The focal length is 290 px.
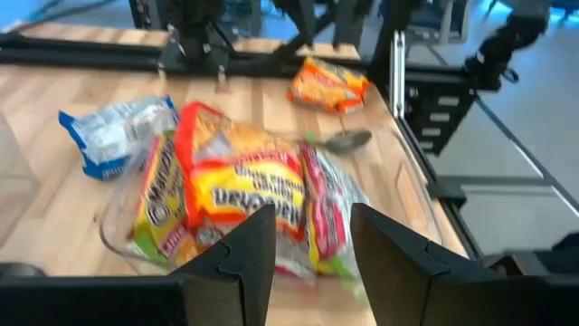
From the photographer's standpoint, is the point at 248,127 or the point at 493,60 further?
the point at 493,60

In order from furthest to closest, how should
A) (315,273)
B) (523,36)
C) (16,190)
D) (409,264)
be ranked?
(523,36) → (16,190) → (315,273) → (409,264)

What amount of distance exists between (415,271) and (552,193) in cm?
210.1

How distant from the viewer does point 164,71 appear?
1.736ft

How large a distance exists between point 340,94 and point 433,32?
1.890m

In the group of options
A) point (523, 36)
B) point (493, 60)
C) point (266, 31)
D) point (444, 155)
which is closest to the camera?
point (523, 36)

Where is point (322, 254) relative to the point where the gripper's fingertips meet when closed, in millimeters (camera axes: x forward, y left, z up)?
(115, -14, -49)

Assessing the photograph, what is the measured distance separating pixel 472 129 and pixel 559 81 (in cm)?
151.2

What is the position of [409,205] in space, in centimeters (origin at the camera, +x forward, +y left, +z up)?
(38.5, -15.5, -5.2)

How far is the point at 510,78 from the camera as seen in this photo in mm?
627

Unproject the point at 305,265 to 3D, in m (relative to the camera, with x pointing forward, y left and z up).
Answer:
(0.271, -0.013, -0.092)

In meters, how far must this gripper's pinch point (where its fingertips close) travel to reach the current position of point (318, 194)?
0.157

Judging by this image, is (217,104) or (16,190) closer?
(16,190)

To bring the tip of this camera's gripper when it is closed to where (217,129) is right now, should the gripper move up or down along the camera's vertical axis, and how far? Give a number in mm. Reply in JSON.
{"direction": "up", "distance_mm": 51}

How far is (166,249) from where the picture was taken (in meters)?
0.236

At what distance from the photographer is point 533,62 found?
9.696ft

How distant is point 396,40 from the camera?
0.529 metres

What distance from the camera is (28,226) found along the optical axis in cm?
30.6

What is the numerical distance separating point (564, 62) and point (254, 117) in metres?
3.988

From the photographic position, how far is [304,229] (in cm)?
25.6

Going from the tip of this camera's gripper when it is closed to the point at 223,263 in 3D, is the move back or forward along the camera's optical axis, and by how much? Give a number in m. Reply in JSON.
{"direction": "back", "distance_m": 0.047}

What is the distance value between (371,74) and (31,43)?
647 mm

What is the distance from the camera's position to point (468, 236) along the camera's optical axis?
35.8 centimetres

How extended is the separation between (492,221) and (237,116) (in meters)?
1.463

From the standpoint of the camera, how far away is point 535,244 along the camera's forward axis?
134.6 centimetres

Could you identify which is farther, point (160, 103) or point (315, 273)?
point (160, 103)

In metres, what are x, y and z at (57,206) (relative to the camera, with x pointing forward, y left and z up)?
(0.326, 0.263, -0.046)
